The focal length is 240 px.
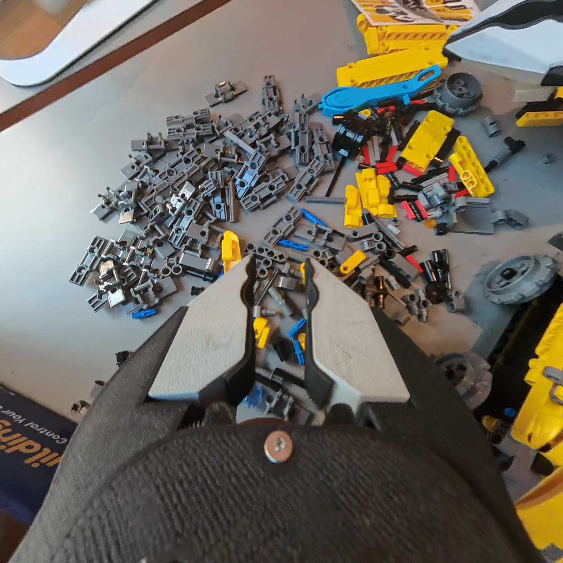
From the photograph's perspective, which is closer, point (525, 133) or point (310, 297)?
point (310, 297)

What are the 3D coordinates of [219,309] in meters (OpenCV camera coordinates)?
(-0.024, 0.011, 0.093)

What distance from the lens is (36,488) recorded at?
105 millimetres

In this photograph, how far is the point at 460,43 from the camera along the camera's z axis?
0.155 meters

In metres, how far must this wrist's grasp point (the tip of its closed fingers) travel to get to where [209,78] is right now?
0.199

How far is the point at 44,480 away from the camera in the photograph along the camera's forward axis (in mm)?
109

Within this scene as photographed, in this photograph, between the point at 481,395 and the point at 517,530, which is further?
the point at 481,395

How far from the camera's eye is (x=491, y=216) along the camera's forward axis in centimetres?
18.4

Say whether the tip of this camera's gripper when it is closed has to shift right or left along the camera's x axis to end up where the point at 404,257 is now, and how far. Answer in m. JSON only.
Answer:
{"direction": "right", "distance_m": 0.094}

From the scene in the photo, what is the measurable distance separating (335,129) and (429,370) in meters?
0.212

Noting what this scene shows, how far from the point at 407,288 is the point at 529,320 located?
0.235 feet

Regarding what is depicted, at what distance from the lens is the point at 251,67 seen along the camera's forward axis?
0.736 ft

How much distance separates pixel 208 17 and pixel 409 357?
1.156 ft

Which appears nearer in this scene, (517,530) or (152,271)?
(517,530)

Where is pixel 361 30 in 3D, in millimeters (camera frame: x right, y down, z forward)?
(72, -225, 212)

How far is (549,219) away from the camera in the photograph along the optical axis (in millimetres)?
188

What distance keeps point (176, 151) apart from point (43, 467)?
0.219 meters

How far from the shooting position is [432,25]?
8.19 inches

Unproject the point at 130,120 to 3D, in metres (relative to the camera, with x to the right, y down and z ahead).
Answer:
(-0.134, -0.144, 0.211)

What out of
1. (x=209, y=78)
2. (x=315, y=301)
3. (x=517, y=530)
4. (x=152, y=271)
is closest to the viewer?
(x=517, y=530)

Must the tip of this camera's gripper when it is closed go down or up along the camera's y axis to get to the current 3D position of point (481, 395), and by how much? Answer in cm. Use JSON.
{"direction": "down", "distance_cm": 7.4}

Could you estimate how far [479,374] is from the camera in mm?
128

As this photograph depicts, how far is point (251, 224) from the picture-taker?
0.617ft

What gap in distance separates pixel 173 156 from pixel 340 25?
0.705 ft

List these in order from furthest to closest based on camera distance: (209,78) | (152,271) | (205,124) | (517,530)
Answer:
(209,78) → (205,124) → (152,271) → (517,530)

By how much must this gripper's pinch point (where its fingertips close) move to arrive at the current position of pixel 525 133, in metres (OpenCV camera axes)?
(0.213, -0.114, 0.054)

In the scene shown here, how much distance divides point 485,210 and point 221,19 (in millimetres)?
308
